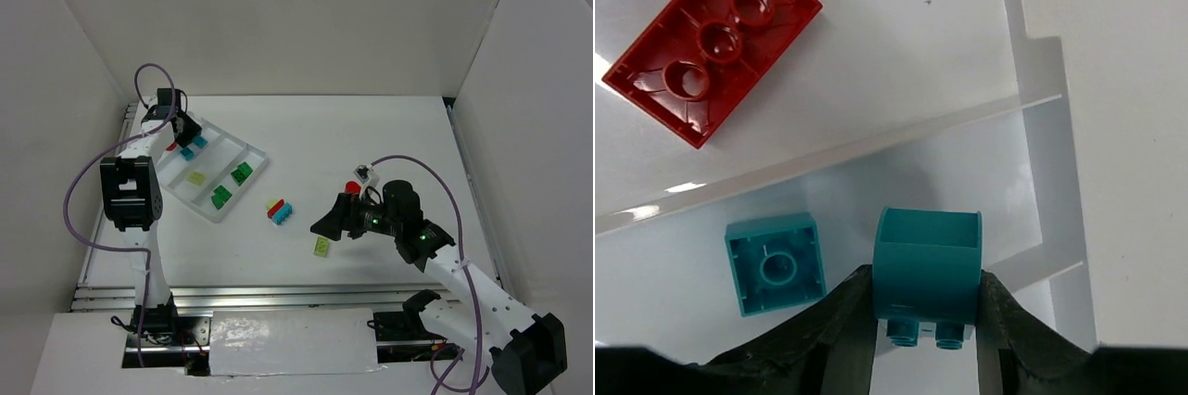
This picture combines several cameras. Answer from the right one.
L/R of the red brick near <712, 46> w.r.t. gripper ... left
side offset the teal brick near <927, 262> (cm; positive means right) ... +0.1
